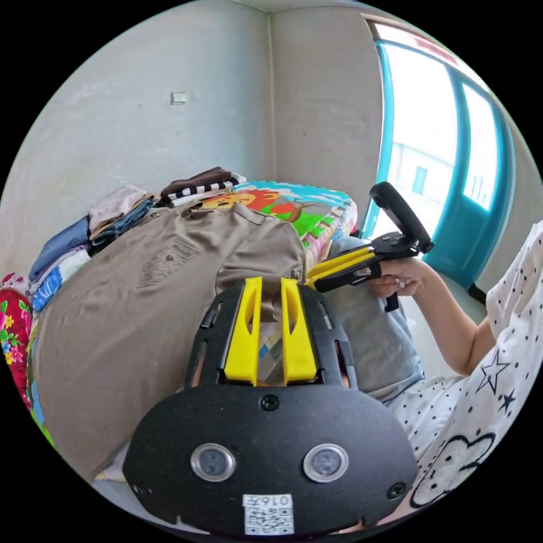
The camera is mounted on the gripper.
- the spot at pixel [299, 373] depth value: 6.0 centimetres
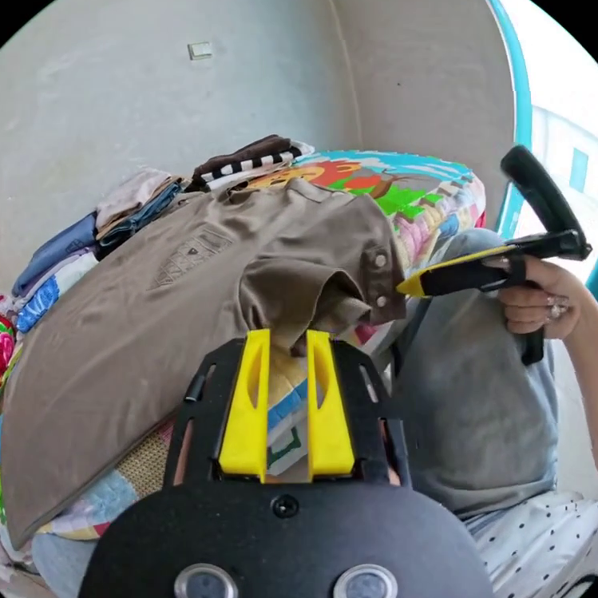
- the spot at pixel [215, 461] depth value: 5.4 centimetres
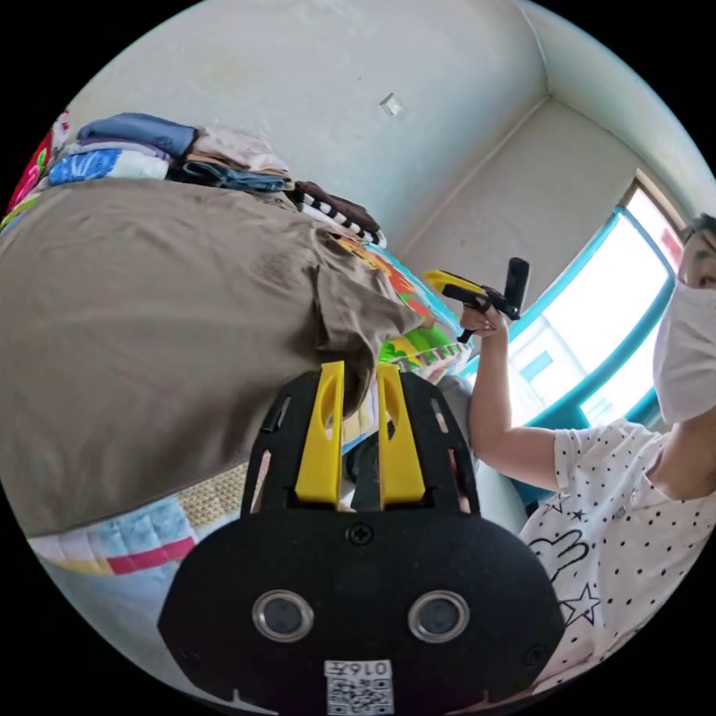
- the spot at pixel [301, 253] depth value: 40.8 centimetres
